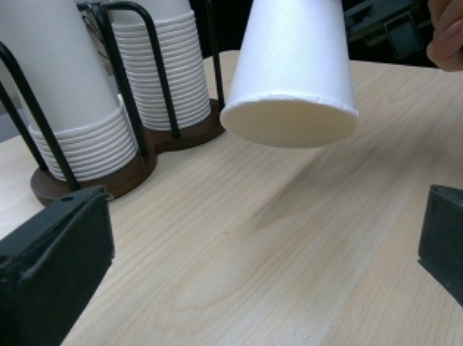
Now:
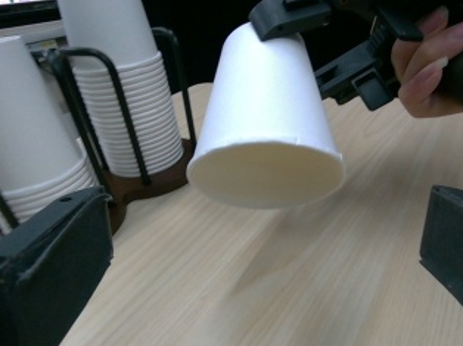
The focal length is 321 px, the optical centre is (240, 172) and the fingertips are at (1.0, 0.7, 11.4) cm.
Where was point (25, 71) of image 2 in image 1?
[72, 20]
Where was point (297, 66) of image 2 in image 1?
[326, 19]
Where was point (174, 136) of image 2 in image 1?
[203, 93]
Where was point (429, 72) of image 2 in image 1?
[457, 30]
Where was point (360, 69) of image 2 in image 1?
[394, 12]
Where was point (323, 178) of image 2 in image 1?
[340, 134]
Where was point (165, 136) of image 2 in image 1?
[195, 92]
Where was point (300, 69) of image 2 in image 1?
[328, 23]
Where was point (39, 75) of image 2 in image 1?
[83, 26]
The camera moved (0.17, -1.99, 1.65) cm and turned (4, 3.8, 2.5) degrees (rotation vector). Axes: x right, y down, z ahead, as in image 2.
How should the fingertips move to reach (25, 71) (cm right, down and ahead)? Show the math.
In image 1: (72, 20)
Lens distortion: small
With the camera's turn undone = (72, 20) rotated by (-4, -3.8, -2.5) degrees = (43, 49)
Shift in y = 49 − 71 = -22 px
Pixels from centre = 49 − 172 = -123 px
Depth = (focal length × move down − pixels from centre × move ahead) ÷ shift = (321 × (-1.99) − (-123) × 1.65) ÷ (-22) = (-638.79 − (-202.95)) ÷ (-22) = -435.84 ÷ (-22) = 19.8 cm
Right of the camera ≈ -13.4 cm
Down from the camera ≈ -6.3 cm
Offset = (right, down, depth) − fingertips = (-13.4, -6.3, 19.8) − (1.0, 0.7, 11.4) = (-14.4, -7.0, 8.4) cm
Would the fingertips close on that exact spot? no
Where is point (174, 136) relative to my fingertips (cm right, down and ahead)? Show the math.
In image 1: (203, 93)
Lens distortion: small
With the camera's turn undone = (203, 93) rotated by (-4, -3.8, -2.5) degrees = (179, 118)
Shift in y = 118 − 136 = -18 px
Pixels from centre = 118 − 172 = -54 px
Depth = (focal length × move down − pixels from centre × move ahead) ÷ shift = (321 × (-1.99) − (-54) × 1.65) ÷ (-18) = (-638.79 − (-89.1)) ÷ (-18) = -549.69 ÷ (-18) = 30.5 cm
Right of the camera = (x − centre x) × depth ÷ focal length = (174 − 240) × 30.5 ÷ 321 = -6.3 cm
Down from the camera = (y − centre y) × depth ÷ focal length = (136 − 172) × 30.5 ÷ 321 = -3.4 cm
Offset = (right, down, depth) − fingertips = (-6.3, -3.4, 30.5) − (1.0, 0.7, 11.4) = (-7.3, -4.1, 19.1) cm
Would the fingertips close on that exact spot? no
